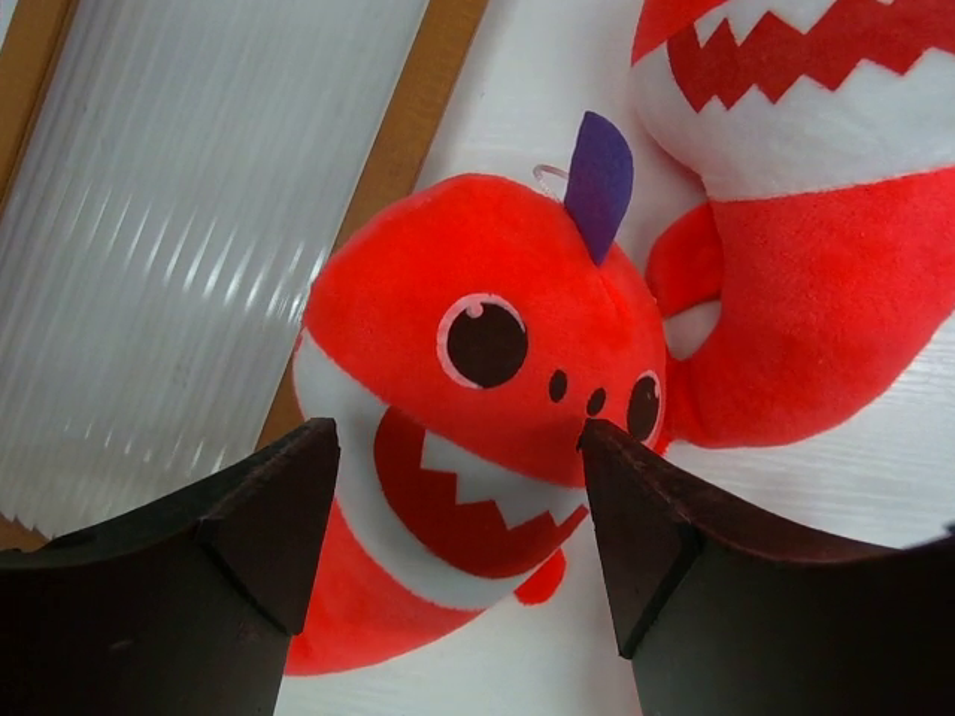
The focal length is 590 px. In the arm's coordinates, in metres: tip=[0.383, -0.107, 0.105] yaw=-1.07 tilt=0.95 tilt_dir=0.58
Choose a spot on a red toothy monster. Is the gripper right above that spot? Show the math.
Red toothy monster: pixel (808, 111)
Going straight down, the gripper lands at: (460, 429)
Offset right in the picture: about 0.090 m
Offset up in the picture: about 0.081 m
Picture right, in the arm's axes = (cos(yaw), sin(yaw)) = (cos(-1.07), sin(-1.07)) = (0.480, -0.877)
Picture up, in the arm's axes = (-sin(yaw), cos(yaw)) = (0.877, 0.480)
Move = offset right * picture right + offset up * picture up = 0.090 * (0.480, -0.877) + 0.081 * (0.877, 0.480) = (0.114, -0.040) m
Target = tip + move = (0.383, -0.107) + (0.114, -0.040) = (0.497, -0.147) m
Length of the move = sqrt(0.114^2 + (-0.040)^2) = 0.121 m
Lined up (within 0.02 m)? 0.121 >= 0.02, so no
